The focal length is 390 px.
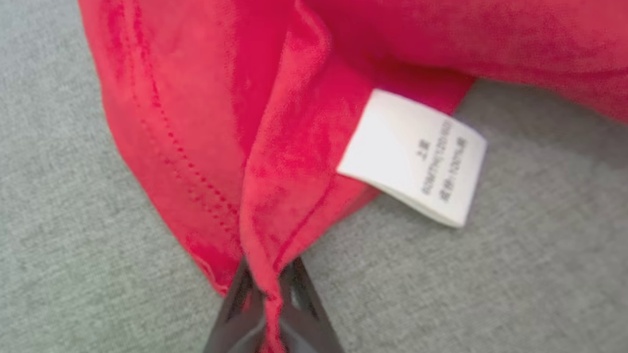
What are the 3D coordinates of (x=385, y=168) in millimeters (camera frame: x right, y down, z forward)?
(16, -2, 93)

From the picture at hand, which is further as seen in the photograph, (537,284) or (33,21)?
(33,21)

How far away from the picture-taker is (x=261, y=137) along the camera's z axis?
89 mm

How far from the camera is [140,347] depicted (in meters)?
0.078

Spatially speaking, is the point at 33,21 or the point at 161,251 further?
the point at 33,21

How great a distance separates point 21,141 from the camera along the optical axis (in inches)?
4.15

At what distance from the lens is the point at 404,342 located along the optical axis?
0.085 m

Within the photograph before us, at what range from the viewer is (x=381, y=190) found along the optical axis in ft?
0.326

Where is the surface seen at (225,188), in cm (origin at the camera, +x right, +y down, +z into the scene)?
(-2.1, 0.3, 9.0)

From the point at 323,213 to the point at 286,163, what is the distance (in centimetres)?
1.4

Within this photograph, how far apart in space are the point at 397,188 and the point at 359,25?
1.52 inches

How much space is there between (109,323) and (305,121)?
6.5 centimetres

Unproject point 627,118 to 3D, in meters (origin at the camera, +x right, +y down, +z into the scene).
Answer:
(0.067, -0.012, 0.091)

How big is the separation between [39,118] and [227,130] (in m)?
0.067

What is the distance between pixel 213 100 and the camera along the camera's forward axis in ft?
0.294

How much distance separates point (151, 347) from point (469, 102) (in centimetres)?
9.9

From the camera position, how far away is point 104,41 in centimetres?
9.5

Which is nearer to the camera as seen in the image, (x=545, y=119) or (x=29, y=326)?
(x=29, y=326)

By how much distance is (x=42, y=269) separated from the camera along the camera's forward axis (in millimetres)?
87

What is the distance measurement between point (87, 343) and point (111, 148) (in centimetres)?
5.1

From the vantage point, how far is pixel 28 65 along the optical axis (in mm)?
121
